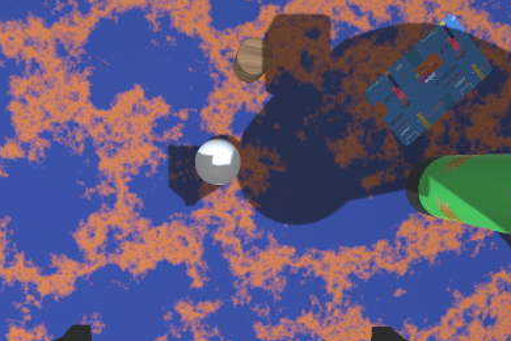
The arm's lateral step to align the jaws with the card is 15.8 cm right.
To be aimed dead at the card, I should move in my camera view up.
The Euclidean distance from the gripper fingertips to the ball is 12.6 cm.
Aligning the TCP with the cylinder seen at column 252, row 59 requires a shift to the right.
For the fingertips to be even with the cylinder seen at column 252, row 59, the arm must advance 11.6 cm.
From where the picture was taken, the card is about 24.6 cm away.
